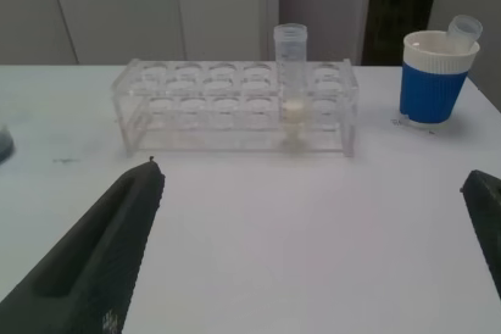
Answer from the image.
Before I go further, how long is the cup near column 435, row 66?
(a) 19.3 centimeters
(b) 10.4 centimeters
(b)
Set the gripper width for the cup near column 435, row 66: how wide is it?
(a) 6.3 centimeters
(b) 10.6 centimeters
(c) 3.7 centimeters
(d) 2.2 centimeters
(a)
